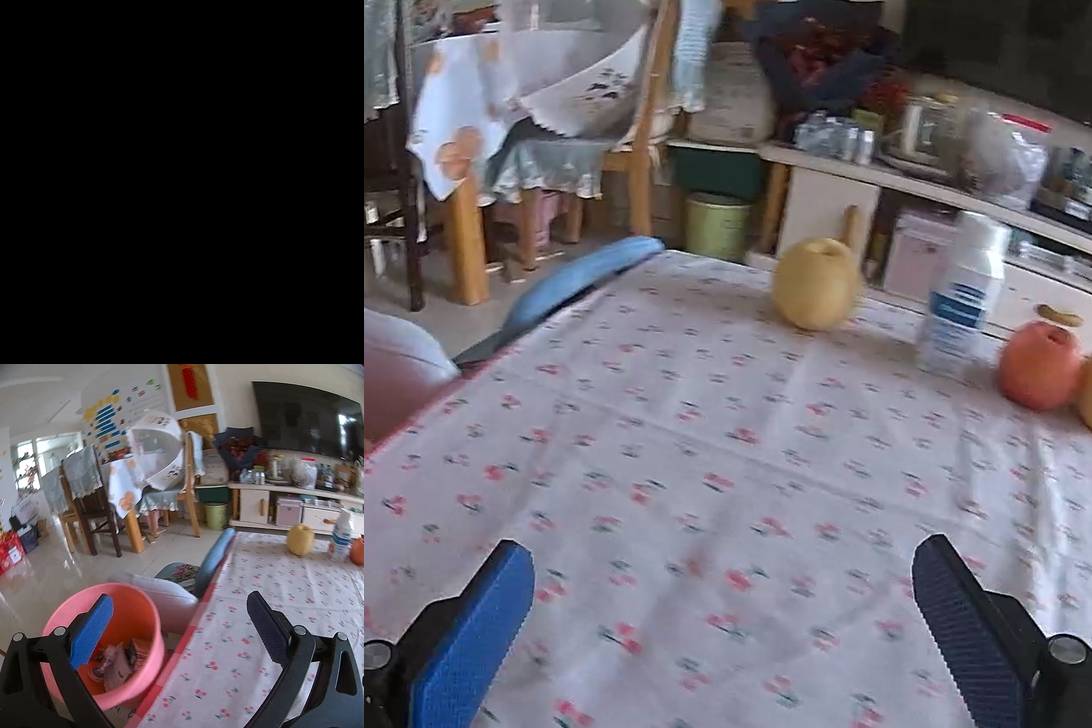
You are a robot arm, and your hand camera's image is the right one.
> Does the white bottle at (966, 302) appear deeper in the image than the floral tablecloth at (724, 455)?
Yes
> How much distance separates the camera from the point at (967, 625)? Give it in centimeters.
Approximately 7.9 cm.
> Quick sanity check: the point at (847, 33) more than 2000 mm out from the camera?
No
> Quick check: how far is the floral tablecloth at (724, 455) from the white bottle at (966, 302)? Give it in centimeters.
Straight line: 22.5 cm.
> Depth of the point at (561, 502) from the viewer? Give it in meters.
It's about 0.261 m away.
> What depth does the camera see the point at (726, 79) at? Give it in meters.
1.446 m, roughly.
